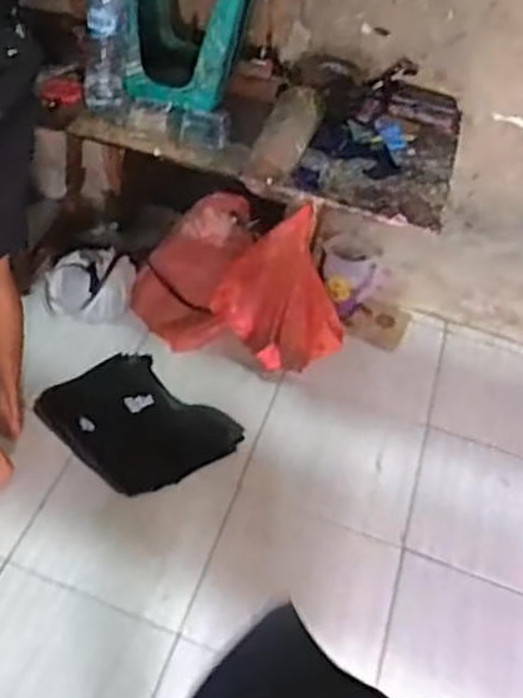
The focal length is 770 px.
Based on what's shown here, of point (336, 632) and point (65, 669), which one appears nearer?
point (65, 669)

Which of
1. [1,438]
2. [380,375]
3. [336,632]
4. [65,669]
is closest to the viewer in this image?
[65,669]

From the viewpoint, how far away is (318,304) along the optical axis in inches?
74.19

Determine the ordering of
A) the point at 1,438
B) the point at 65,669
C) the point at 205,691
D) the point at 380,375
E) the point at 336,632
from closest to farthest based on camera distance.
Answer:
the point at 205,691, the point at 65,669, the point at 336,632, the point at 1,438, the point at 380,375

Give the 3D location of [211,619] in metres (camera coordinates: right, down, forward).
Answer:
(-0.110, 0.554, 1.594)

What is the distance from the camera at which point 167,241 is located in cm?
224.8

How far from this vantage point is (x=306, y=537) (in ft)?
5.770

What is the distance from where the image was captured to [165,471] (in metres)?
1.858

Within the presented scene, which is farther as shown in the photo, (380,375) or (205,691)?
(380,375)

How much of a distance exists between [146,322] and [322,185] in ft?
2.533

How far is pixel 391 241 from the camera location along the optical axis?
90.78 inches

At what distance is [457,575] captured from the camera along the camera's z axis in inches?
70.97

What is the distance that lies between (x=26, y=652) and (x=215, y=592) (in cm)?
40.3

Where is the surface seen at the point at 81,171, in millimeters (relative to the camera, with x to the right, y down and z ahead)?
(-584, -570, 2418)

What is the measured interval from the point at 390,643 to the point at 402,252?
43.48 inches

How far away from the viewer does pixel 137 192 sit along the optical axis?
236.9 centimetres

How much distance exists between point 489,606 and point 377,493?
0.327m

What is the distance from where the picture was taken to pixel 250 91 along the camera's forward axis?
1.929m

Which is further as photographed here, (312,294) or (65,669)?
(312,294)

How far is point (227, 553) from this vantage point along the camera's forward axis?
169.1 cm

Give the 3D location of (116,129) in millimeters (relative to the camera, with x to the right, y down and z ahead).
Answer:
(-333, -498, 1713)

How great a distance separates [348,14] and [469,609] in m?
1.436

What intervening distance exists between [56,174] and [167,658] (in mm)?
1527
